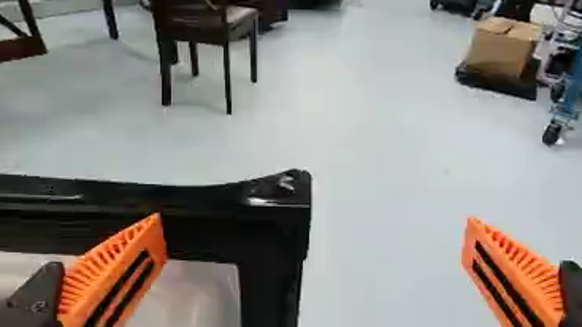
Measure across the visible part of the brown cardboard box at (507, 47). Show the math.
Actual size ≈ 39.0 cm
Endpoints: (473, 36), (530, 56)
Size in the image = √((530 - 473)² + (56 - 36)²) = 60 px
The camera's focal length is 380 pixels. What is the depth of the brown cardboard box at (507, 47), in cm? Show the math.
Distance = focal length · actual size / size in the image = 380 · 39.0 / 60 = 247.0 cm
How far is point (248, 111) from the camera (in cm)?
202.2
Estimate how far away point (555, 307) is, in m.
0.12
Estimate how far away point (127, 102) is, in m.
2.02
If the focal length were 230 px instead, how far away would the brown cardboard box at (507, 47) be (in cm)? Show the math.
Distance = focal length · actual size / size in the image = 230 · 39.0 / 60 = 149.5 cm
